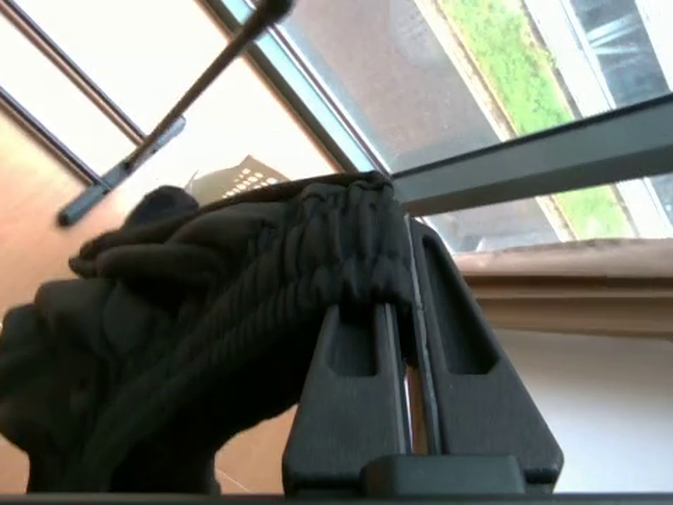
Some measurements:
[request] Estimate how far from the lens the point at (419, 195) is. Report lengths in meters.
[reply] Approximately 1.36 m.
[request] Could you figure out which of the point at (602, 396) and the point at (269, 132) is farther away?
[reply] The point at (269, 132) is the farther one.
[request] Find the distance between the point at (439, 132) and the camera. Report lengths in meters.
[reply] It's 1.37 m away.
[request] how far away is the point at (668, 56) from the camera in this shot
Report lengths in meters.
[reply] I'd estimate 0.88 m.
